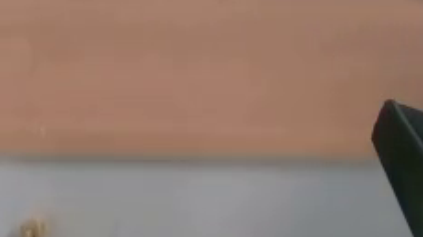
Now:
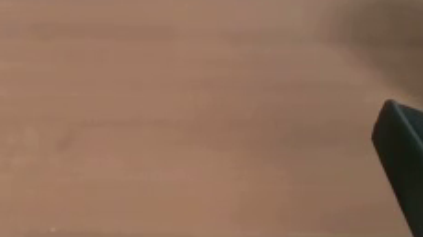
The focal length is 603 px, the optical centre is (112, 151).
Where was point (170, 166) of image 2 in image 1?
[176, 71]
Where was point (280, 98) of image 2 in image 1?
[298, 9]
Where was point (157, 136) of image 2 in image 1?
[161, 44]
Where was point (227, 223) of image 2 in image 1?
[242, 125]
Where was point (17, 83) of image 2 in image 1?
out of view
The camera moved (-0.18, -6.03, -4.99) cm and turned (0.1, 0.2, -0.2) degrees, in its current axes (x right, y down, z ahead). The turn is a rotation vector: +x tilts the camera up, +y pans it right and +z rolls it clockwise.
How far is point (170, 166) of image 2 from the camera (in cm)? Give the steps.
In image 1: (176, 71)
Lens distortion: small
With the camera's turn undone = (176, 71) rotated by (-0.1, -0.2, 0.2) degrees = (174, 72)
Shift in y = 72 - 166 = -94 px
Pixels from centre = 72 - 151 = -79 px
Depth = (focal length * move down - pixels from centre * move ahead) / shift = (603 * (-6.03) - (-79) * (-4.99)) / (-94) = (-3636.09 - 394.21) / (-94) = -4030.3 / (-94) = 42.9 cm
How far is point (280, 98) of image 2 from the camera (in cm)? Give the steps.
In image 1: (298, 9)
Lens distortion: small
With the camera's turn undone = (298, 9) rotated by (-0.1, -0.2, 0.2) degrees = (296, 11)
Shift in y = 11 - 98 = -87 px
Pixels from centre = 11 - 151 = -140 px
Depth = (focal length * move down - pixels from centre * move ahead) / shift = (603 * (-6.03) - (-140) * (-4.99)) / (-87) = (-3636.09 - 698.6) / (-87) = -4334.69 / (-87) = 49.8 cm
